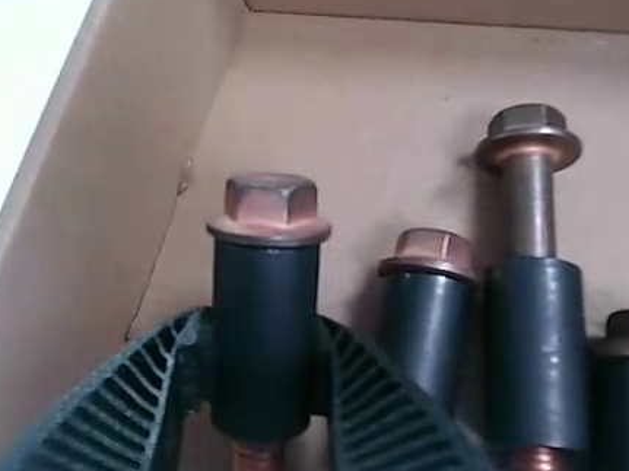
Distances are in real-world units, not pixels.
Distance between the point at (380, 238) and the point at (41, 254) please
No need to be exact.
8 cm
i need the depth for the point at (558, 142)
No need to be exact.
15 cm
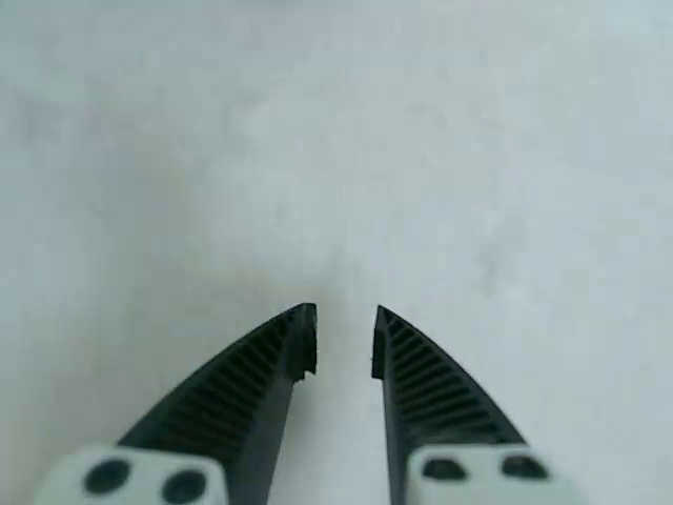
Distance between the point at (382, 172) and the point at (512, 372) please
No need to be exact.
8 cm
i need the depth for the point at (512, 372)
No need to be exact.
16 cm
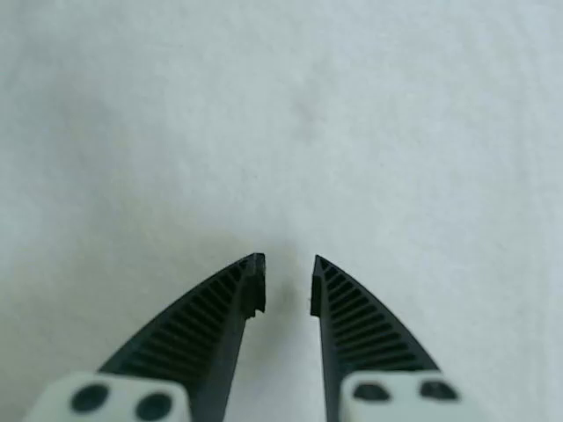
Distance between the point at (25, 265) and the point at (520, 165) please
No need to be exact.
19 cm
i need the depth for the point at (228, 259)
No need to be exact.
15 cm
